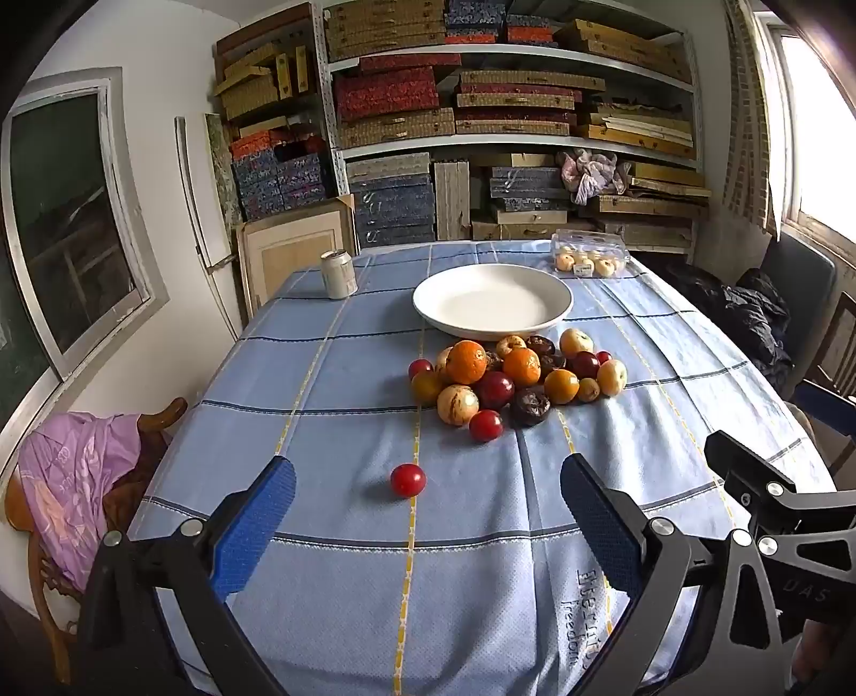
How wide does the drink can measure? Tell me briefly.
6 cm

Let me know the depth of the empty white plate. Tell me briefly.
I'd say 54 cm.

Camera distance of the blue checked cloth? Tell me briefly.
Approximately 44 cm.

